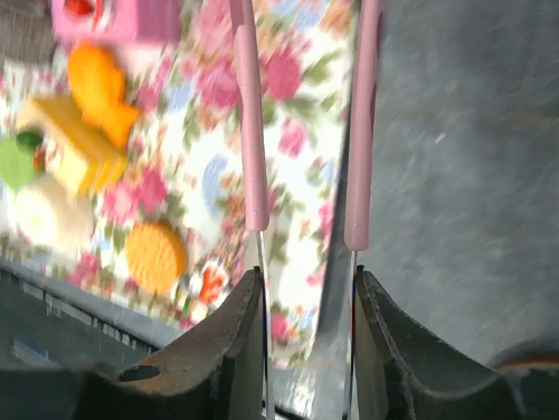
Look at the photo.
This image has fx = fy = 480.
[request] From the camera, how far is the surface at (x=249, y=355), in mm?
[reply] about 87 mm
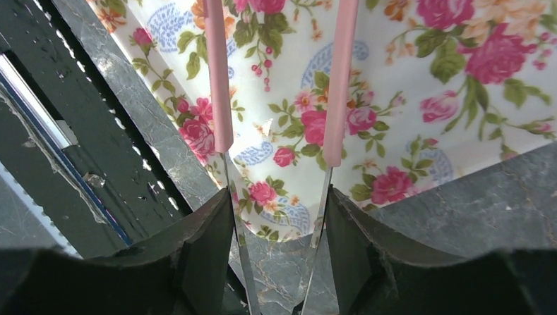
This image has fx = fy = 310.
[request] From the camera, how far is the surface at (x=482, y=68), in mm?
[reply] about 149 mm
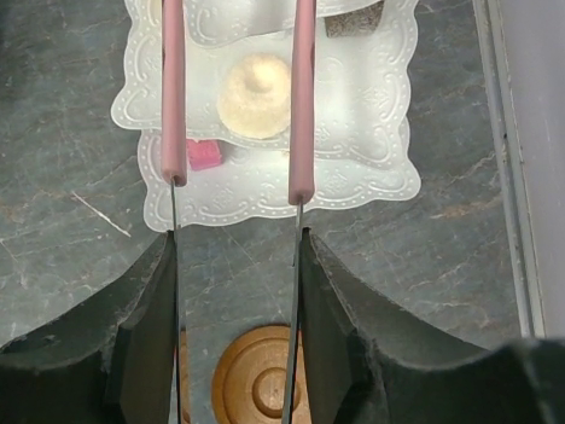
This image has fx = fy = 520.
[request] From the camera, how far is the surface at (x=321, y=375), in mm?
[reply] about 102 mm
